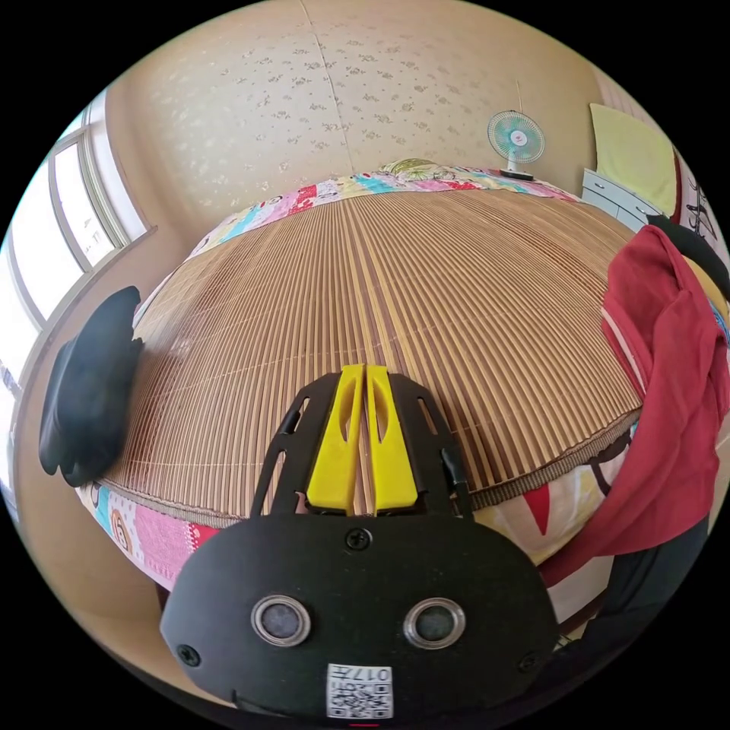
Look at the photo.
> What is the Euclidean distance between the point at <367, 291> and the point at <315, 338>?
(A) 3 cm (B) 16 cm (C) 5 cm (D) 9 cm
D
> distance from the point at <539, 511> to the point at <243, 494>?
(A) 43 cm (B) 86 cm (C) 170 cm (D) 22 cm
D
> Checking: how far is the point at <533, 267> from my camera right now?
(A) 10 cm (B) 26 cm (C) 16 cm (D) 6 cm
B
